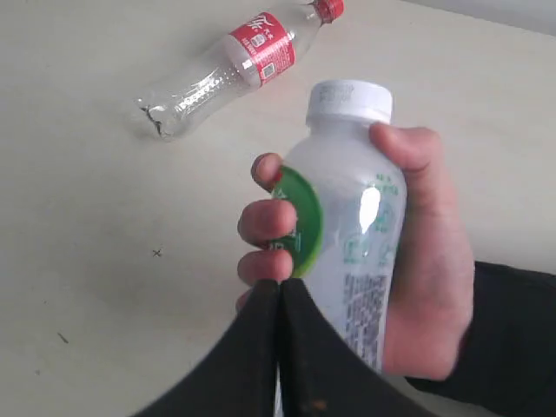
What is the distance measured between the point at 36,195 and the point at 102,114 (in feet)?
0.367

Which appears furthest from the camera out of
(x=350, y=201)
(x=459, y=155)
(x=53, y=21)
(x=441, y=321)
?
(x=53, y=21)

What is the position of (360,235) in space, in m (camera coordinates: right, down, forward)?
(0.033, 0.018, 0.170)

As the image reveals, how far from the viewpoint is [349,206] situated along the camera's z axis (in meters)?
0.169

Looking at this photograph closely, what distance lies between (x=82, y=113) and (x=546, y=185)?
19.08 inches

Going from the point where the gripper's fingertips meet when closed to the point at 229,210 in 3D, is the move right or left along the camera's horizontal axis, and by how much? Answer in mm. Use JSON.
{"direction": "left", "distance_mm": 48}

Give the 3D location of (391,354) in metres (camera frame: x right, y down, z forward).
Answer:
(0.055, 0.078, 0.205)

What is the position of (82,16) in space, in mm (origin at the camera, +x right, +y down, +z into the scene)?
(-245, -221, 548)

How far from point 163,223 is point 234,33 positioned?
0.678 feet

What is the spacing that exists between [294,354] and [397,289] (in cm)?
13.6

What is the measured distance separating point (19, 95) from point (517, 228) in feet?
1.800

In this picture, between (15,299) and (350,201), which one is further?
(15,299)

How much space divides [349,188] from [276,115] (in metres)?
0.306

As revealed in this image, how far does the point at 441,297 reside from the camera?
0.650ft

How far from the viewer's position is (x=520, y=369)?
20.9cm

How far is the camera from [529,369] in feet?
0.681

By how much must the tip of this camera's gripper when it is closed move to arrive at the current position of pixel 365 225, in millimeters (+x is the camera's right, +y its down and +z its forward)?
(34, -20, 50)

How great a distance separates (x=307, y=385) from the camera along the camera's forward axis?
6.9 centimetres

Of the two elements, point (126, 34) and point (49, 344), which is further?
point (126, 34)

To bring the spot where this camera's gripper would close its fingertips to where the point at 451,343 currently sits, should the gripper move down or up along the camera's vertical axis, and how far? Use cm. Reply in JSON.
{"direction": "down", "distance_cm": 3.8}

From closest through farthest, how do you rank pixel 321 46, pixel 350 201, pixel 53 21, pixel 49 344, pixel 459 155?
1. pixel 350 201
2. pixel 49 344
3. pixel 459 155
4. pixel 321 46
5. pixel 53 21

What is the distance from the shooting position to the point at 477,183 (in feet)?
1.354

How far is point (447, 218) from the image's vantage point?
0.651 feet

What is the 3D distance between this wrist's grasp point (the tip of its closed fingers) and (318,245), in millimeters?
54

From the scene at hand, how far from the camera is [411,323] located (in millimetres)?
203

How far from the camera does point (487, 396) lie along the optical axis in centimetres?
21.7

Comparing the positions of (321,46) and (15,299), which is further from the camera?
(321,46)
